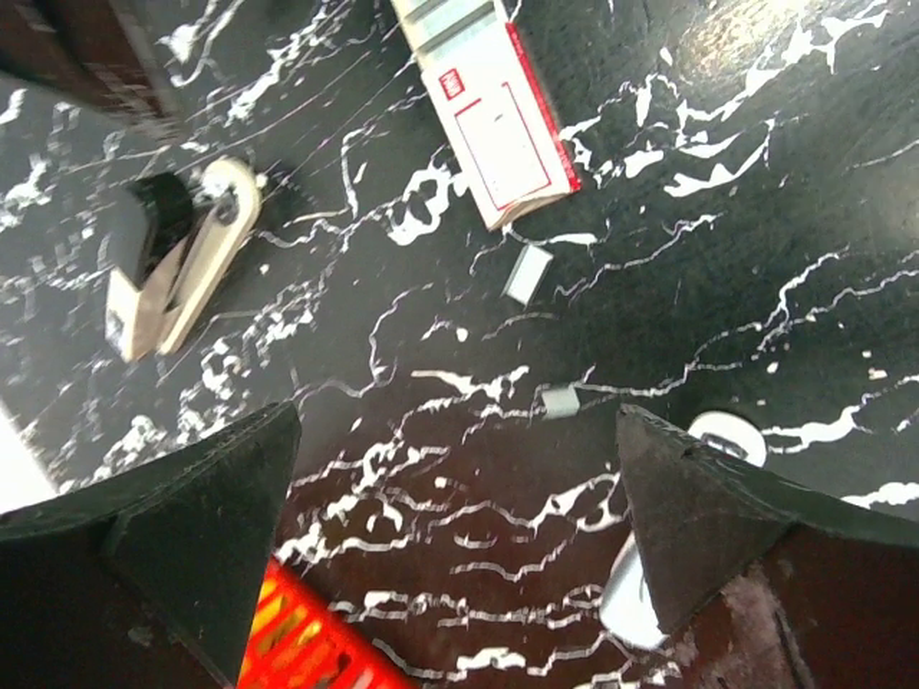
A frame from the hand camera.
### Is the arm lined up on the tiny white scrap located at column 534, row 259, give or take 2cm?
no

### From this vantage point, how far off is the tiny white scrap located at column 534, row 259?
24.2cm

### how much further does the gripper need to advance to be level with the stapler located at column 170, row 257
13.8cm

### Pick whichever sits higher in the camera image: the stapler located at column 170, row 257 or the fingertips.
the stapler located at column 170, row 257

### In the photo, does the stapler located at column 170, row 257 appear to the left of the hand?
yes

